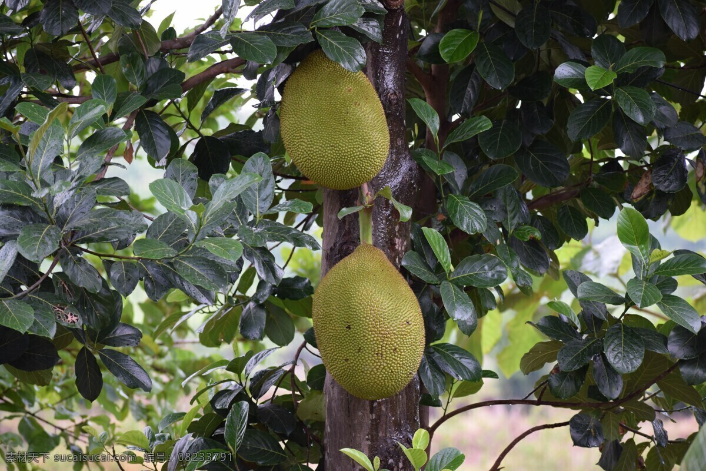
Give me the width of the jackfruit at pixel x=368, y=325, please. Looks like 0.24 m.
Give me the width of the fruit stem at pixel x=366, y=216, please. Looks like 0.03 m.
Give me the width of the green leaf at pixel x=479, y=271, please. Looks like 0.08 m.
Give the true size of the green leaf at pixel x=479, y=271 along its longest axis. Somewhere around 0.14 m.
